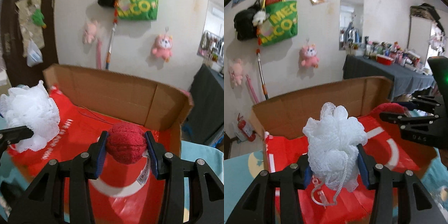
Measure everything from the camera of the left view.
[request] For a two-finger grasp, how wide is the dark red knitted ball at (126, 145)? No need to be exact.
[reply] Around 3cm across.
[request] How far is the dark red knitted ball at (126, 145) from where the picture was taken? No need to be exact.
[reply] The depth is 8cm.
